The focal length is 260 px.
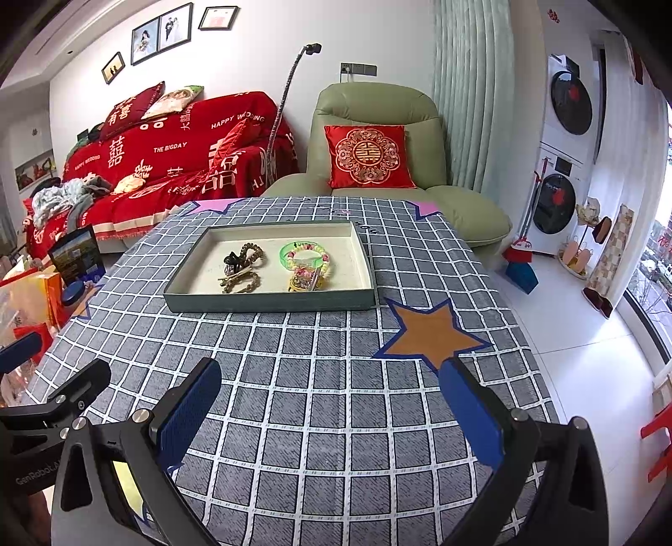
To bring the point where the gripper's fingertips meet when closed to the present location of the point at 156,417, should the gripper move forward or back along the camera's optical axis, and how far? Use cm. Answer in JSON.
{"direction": "back", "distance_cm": 6.8}

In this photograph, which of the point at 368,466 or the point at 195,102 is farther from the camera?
the point at 195,102

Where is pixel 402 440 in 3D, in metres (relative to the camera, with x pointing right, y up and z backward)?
(0.068, -0.142, -0.202)

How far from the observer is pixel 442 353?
0.28 meters

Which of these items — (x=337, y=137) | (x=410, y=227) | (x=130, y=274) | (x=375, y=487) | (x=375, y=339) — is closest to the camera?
(x=375, y=487)

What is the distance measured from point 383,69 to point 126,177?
2.04 metres

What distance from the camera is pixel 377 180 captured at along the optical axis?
1.10m

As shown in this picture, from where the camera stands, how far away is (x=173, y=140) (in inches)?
54.57

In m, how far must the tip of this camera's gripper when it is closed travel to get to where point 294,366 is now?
0.15

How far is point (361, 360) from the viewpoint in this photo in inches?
10.84

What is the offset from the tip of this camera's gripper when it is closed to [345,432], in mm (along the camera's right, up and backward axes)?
(14, -97, -82)

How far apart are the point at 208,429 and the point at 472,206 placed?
1.04 meters

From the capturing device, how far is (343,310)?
0.34 meters

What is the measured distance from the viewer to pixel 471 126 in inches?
39.01

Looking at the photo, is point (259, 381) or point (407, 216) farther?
point (407, 216)

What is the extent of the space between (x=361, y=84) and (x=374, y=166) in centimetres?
60.4

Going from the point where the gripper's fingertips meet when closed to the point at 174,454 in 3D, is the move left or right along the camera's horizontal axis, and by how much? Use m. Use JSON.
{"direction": "left", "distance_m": 0.052}

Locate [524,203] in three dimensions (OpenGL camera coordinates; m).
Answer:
(1.119, 0.480, -1.110)

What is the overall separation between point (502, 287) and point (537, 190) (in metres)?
0.66

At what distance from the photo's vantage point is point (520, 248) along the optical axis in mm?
1271

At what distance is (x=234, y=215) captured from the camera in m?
0.59

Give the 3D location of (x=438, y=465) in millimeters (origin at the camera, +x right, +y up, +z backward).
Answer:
(99, -162, -178)

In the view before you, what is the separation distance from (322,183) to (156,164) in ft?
4.47

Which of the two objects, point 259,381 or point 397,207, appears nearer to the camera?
point 259,381

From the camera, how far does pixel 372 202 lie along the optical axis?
66.7cm

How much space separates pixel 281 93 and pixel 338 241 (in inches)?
65.64

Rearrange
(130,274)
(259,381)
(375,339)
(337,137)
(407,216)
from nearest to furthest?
(259,381) → (375,339) → (130,274) → (407,216) → (337,137)
